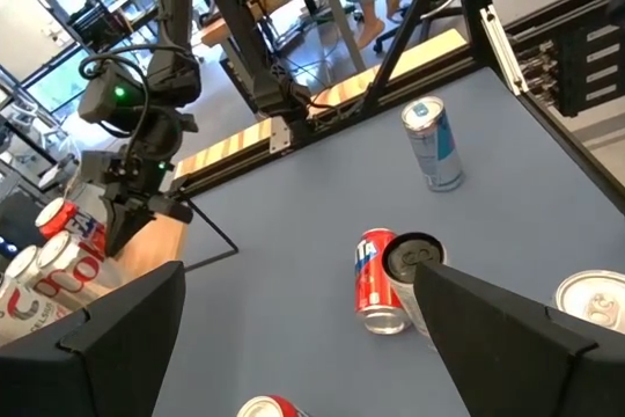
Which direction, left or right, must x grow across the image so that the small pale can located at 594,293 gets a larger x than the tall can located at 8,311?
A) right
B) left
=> A) right
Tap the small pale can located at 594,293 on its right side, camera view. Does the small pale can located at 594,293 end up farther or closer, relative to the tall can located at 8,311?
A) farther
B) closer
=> B) closer
